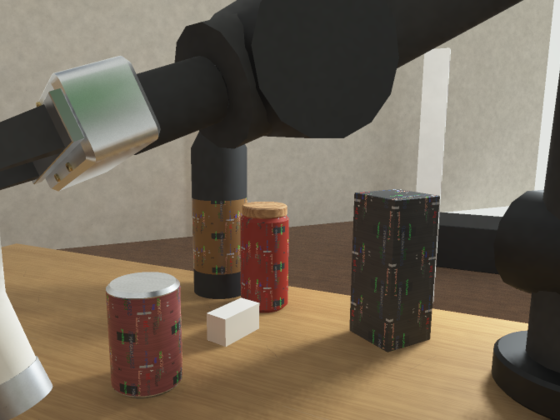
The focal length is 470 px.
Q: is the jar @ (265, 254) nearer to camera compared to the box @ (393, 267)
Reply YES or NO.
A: NO
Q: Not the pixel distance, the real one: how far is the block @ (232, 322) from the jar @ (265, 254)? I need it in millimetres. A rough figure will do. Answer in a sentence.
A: It comes to 117 millimeters.
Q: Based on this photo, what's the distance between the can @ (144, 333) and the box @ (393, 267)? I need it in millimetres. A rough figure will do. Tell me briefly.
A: Roughly 287 millimeters in a straight line.
